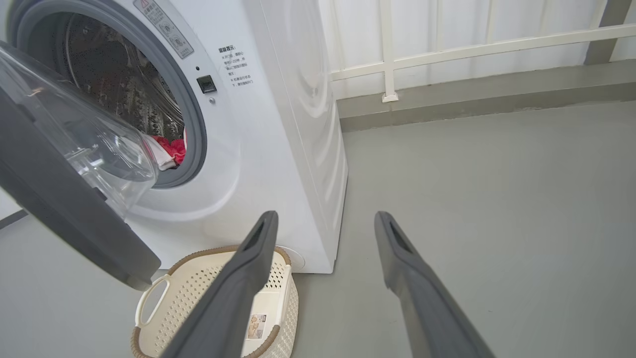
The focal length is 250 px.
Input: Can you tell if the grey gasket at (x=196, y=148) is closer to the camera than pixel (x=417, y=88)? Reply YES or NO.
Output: YES.
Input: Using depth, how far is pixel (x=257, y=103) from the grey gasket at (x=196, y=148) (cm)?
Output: Just about 16.5 cm.
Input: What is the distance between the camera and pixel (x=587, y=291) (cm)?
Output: About 41.3 cm.
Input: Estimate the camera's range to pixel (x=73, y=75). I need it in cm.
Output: The camera is 44.7 cm from pixel (x=73, y=75).
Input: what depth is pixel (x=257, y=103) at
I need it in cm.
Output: It's roughly 32.6 cm from the lens.
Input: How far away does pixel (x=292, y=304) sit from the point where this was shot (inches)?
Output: Approximately 17.7 in.
